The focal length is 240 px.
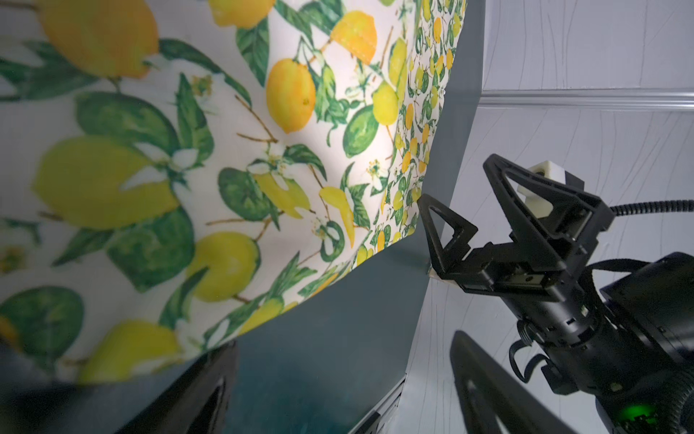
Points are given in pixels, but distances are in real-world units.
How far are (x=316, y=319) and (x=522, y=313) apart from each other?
17.5 cm

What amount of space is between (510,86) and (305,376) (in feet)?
2.493

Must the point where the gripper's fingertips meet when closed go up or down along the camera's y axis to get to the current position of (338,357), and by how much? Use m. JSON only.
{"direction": "down", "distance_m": 0.076}

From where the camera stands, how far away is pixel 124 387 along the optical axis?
0.284 ft

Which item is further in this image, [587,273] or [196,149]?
[587,273]

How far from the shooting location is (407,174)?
275 mm

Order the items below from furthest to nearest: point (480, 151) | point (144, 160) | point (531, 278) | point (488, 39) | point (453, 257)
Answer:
point (480, 151)
point (488, 39)
point (453, 257)
point (531, 278)
point (144, 160)

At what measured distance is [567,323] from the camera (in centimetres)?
19.0

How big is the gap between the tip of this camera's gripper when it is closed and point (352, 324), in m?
0.151

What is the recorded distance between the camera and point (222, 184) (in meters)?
0.073

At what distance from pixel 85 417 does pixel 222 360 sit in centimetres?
4.5

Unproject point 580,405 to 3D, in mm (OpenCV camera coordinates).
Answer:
(426, 331, 436)

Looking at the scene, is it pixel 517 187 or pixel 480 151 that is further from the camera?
pixel 480 151

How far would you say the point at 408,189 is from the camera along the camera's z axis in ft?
0.948

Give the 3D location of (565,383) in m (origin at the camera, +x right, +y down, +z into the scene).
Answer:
(0.196, 0.145, 0.215)

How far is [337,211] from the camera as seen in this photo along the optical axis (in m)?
0.115

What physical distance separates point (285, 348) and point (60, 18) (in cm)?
16.3

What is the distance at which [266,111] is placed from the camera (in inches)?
3.44

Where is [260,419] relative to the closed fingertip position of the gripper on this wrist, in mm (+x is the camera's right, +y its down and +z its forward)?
(-51, 71, 56)

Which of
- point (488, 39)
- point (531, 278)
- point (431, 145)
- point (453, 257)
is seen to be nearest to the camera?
point (531, 278)

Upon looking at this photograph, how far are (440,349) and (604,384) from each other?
1.295ft

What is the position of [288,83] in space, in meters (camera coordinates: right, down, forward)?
(-0.020, -0.043, 0.088)

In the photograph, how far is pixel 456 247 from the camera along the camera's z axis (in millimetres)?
268

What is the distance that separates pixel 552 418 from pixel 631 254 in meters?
0.647

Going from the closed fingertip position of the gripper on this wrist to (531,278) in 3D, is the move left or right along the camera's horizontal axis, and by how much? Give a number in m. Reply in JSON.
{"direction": "right", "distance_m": 0.147}

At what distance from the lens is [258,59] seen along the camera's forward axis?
0.081 meters

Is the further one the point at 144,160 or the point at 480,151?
the point at 480,151
